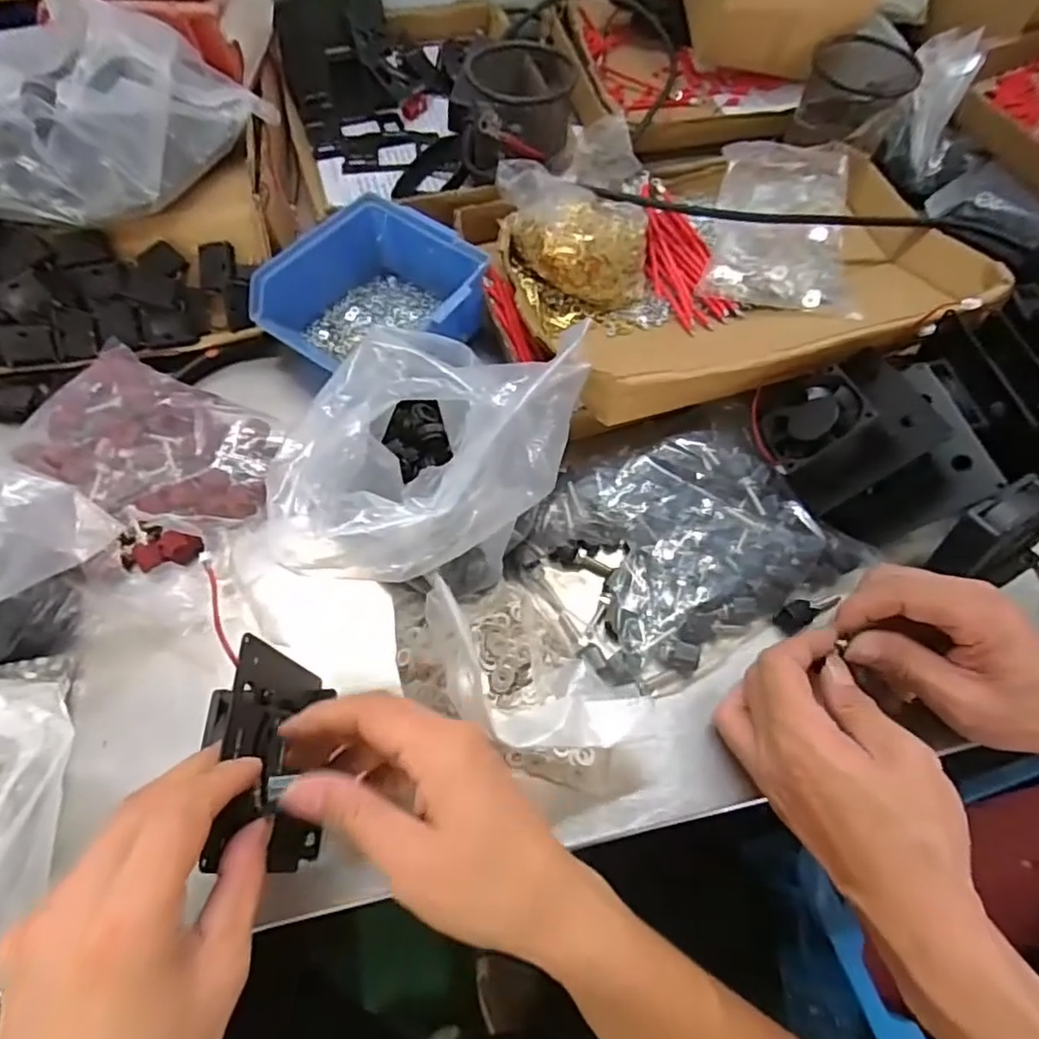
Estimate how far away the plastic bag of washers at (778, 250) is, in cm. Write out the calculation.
Endpoints: (778, 143), (778, 309)
True size ≈ 13.2 cm
Size in pixels = 309 − 143 = 166 px
Focal length ≈ 640 px
Distance from the camera = focal length × true size ÷ size in pixels = 640 × 13.2 ÷ 166 = 50.9 cm
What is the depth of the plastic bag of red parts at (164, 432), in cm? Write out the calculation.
Endpoints: (38, 408), (264, 506)
True size ≈ 16.0 cm
Size in pixels = √((264 − 38)² + (506 − 408)²) = 246 px
Distance from the camera = focal length × true size ÷ size in pixels = 640 × 16.0 ÷ 246 = 41.6 cm
